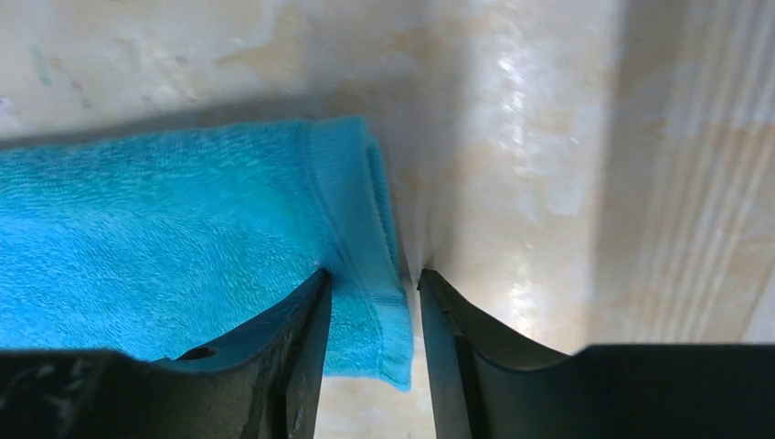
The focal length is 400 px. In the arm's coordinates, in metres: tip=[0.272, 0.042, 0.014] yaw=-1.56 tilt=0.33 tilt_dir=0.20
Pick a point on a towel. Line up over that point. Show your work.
Towel: pixel (168, 228)
Going straight down, the gripper lands at: (377, 276)
Offset right in the picture ~ -0.073 m
Offset up in the picture ~ 0.021 m
Picture right, in the arm's axes = (cos(yaw), sin(yaw)) = (cos(-1.56), sin(-1.56)) = (0.011, -1.000)
Picture up, in the arm's axes = (-sin(yaw), cos(yaw)) = (1.000, 0.011)
Move = offset right * picture right + offset up * picture up = -0.073 * (0.011, -1.000) + 0.021 * (1.000, 0.011) = (0.020, 0.073) m
Goal = tip + move = (0.272, 0.042) + (0.020, 0.073) = (0.292, 0.115) m
Distance to move = sqrt(0.020**2 + 0.073**2) = 0.076 m
Lined up before the move (within 0.02 m)? 0.076 >= 0.02, so no
